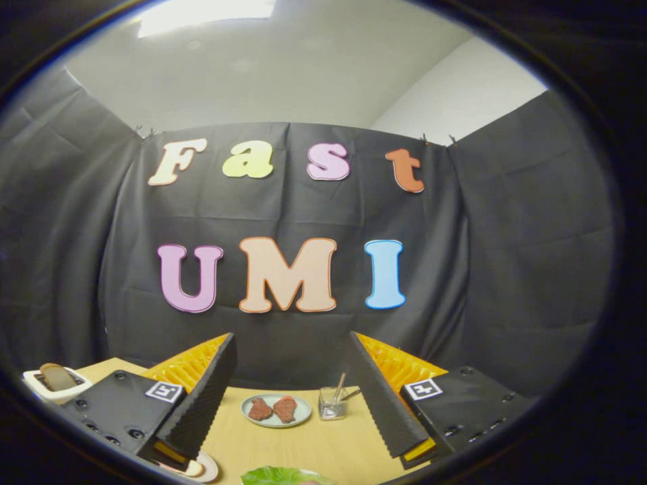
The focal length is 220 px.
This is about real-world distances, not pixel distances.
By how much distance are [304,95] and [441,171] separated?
1236mm

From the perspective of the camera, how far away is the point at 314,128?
92.0 centimetres

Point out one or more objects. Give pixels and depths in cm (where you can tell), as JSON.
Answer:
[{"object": "smooth light wooden table", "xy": [292, 444]}, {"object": "small clear glass", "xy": [331, 408]}, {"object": "pale round plate", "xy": [208, 466]}, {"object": "grey-blue dish", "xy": [276, 409], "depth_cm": 46.0}, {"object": "brown-crusted bread slice", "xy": [56, 376]}]

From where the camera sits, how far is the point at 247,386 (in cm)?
66.3

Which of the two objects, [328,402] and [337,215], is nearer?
[328,402]

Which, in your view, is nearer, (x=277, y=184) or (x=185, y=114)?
(x=277, y=184)

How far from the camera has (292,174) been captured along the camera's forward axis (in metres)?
0.854

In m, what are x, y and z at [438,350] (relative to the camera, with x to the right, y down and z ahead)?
(0.533, 0.538, 0.778)

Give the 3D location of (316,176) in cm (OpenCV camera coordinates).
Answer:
(-2.4, -31.0, 86.4)

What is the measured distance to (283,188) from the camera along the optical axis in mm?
837

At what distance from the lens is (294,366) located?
715 mm

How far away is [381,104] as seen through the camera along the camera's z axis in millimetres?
1456

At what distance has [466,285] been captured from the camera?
2.709ft

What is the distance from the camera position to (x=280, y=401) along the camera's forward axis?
507 millimetres

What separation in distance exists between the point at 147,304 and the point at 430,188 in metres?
1.379

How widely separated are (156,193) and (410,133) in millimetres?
1596

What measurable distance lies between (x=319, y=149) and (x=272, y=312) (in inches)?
31.16

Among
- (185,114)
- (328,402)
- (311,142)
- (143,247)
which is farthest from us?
(185,114)
